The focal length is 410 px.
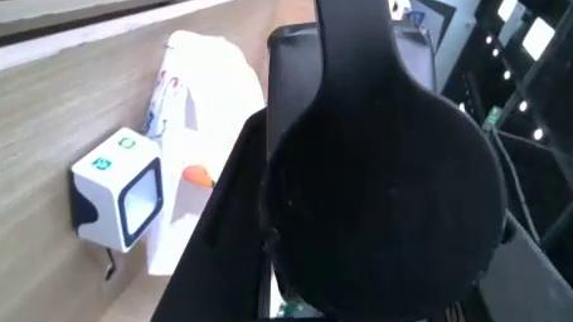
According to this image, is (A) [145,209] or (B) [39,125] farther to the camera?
(A) [145,209]

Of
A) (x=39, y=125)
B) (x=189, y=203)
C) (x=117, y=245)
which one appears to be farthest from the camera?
(x=189, y=203)

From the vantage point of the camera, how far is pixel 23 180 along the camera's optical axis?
389mm

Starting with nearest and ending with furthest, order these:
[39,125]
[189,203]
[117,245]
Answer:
1. [39,125]
2. [117,245]
3. [189,203]

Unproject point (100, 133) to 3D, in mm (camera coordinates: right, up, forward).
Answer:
(-212, 31, 474)

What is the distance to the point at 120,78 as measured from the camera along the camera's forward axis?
0.46m

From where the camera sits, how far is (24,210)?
411 mm

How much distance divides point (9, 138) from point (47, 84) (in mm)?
55

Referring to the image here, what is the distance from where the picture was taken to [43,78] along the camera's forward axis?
35.5 cm

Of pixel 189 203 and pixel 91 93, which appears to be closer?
pixel 91 93

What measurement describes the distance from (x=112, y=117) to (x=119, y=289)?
354mm

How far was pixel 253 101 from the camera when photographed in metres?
0.57

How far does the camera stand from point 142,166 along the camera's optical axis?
481 mm

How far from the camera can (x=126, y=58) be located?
46.0 centimetres

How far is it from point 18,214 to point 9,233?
20mm

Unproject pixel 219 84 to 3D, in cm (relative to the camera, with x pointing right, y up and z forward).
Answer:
(-8.9, 10.2, 55.1)

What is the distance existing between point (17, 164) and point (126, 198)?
125mm

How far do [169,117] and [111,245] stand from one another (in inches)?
6.66

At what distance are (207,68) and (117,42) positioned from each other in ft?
0.37

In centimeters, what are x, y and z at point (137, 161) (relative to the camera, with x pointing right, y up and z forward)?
(-17.0, 0.0, 47.8)

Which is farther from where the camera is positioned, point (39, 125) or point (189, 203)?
point (189, 203)

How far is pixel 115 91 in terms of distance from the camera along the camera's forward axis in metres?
0.47

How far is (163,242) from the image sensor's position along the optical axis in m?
0.61
